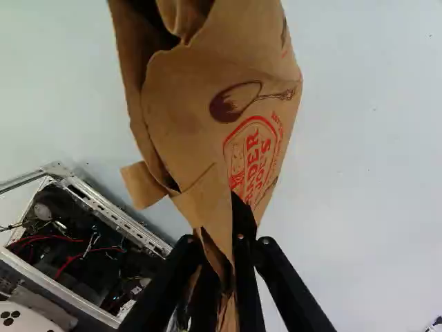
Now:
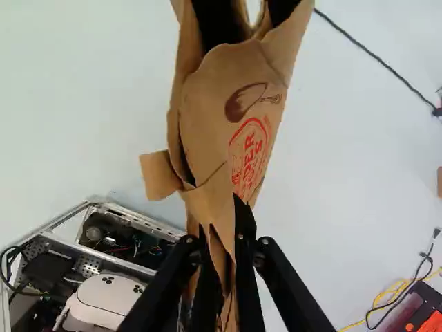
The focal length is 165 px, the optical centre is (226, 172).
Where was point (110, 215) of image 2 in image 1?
[68, 193]
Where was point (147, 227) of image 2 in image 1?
[113, 220]
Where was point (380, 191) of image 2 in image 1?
[406, 264]
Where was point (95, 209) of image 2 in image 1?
[53, 181]
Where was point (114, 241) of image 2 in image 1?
[65, 228]
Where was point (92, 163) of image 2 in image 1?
[65, 119]
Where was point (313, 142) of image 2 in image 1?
[358, 184]
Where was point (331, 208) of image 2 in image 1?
[341, 264]
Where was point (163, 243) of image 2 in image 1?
[127, 244]
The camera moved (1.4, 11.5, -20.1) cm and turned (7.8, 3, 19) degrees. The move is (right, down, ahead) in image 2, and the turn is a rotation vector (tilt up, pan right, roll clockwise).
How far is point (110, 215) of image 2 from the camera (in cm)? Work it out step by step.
Same point in image 1: (68, 193)
Lens distortion: small
Without the rotation = (68, 193) rotated by (-7.8, -3, -19) degrees = (63, 276)
Shift in y = 276 − 215 = 61 px
Pixels from centre = 276 − 172 = 104 px
Depth = (focal length × move down − pixels from centre × move ahead) / shift = (165 × 11.5 − 104 × (-20.1)) / 61 = (1897.5 − (-2090.4)) / 61 = 3987.9 / 61 = 65.4 cm
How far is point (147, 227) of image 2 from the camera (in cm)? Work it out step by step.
Same point in image 1: (113, 220)
Lens distortion: small
Without the rotation = (113, 220) rotated by (-7.8, -3, -19) degrees = (120, 288)
Shift in y = 288 − 227 = 61 px
Pixels from centre = 288 − 172 = 116 px
Depth = (focal length × move down − pixels from centre × move ahead) / shift = (165 × 11.5 − 116 × (-20.1)) / 61 = (1897.5 − (-2331.6)) / 61 = 4229.1 / 61 = 69.3 cm
